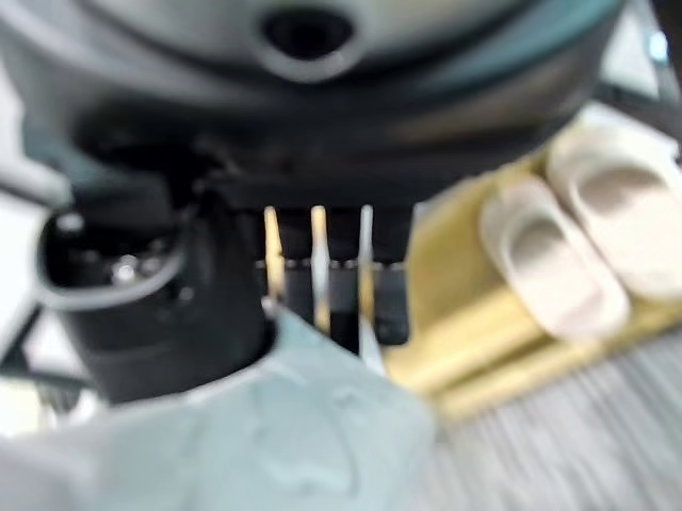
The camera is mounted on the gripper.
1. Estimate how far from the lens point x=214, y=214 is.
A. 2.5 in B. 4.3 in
A.
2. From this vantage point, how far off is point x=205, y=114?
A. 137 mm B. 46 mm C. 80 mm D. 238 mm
B.
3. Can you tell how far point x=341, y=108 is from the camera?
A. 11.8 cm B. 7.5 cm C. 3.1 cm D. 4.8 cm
D.
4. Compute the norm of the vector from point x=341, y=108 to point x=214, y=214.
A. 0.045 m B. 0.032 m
B.
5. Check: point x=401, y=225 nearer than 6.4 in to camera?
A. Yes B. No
A.
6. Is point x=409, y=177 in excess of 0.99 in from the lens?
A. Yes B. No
A.
